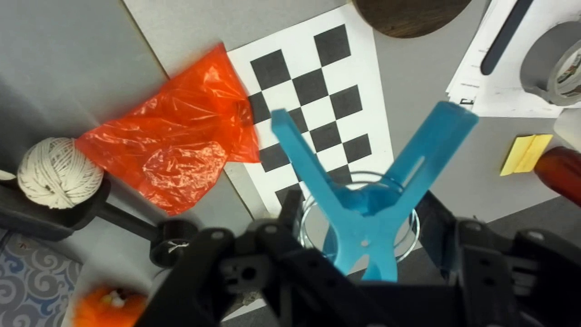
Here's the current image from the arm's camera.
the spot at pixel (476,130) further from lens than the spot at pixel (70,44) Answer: Yes
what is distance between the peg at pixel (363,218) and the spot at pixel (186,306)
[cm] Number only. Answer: 9
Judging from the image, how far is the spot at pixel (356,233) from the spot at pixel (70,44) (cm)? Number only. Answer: 36
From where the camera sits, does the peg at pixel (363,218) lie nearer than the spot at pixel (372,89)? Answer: Yes
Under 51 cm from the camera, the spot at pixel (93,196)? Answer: Yes
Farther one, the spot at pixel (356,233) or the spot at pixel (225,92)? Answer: spot at pixel (225,92)
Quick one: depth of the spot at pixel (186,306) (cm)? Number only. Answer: 9
